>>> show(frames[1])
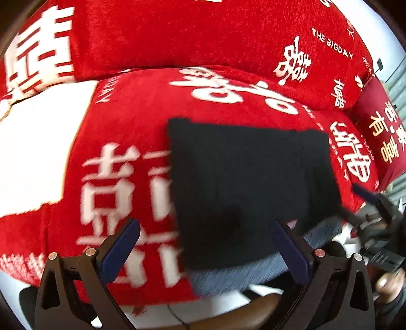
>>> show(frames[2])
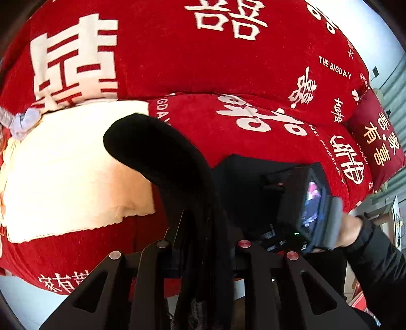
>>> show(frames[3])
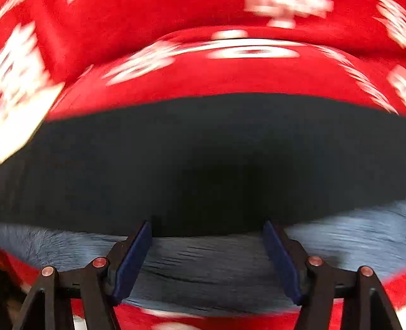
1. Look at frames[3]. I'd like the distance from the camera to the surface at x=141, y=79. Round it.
~28 centimetres.
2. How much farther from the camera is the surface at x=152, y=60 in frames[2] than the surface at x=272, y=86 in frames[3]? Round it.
13 centimetres.
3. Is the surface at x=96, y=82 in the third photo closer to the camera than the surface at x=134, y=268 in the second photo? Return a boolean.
False
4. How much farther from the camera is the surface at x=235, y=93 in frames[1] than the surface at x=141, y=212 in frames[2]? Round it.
7 centimetres.
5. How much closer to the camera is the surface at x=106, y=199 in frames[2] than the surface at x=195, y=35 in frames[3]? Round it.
9 centimetres.
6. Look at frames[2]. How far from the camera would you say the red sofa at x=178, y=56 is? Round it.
~33 centimetres.
